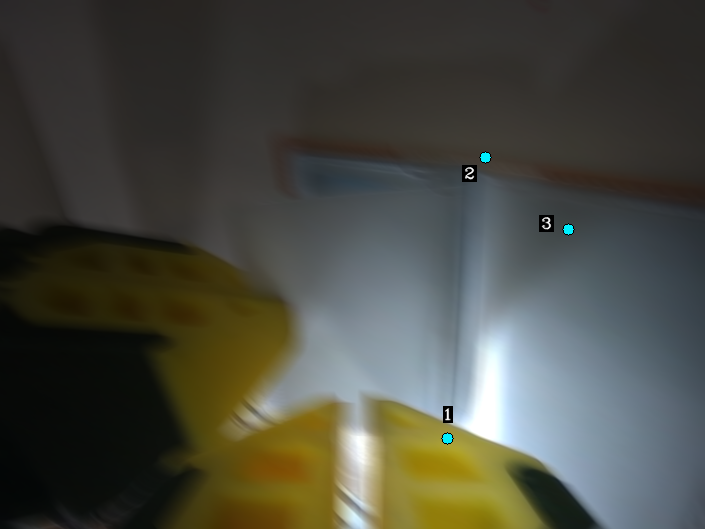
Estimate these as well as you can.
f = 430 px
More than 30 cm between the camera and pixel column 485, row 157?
no
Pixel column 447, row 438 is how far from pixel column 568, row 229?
around 5.6 cm
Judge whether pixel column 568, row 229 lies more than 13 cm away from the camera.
no
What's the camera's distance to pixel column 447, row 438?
around 7.2 cm
